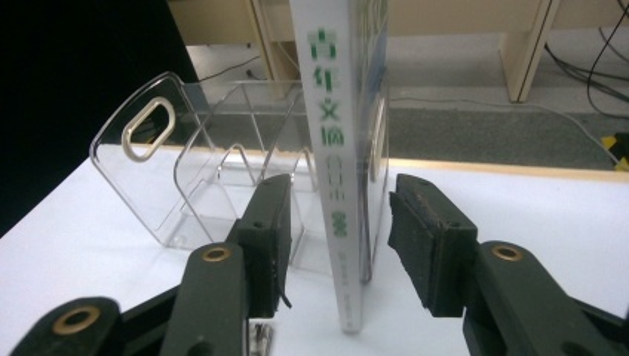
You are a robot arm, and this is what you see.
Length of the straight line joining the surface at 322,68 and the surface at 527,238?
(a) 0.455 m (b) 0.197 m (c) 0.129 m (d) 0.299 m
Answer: d
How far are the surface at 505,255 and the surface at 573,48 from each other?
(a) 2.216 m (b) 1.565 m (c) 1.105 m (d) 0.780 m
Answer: a
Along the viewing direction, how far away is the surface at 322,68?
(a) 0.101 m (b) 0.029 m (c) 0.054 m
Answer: a
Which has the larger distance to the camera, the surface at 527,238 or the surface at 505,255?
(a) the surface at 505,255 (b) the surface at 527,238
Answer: b
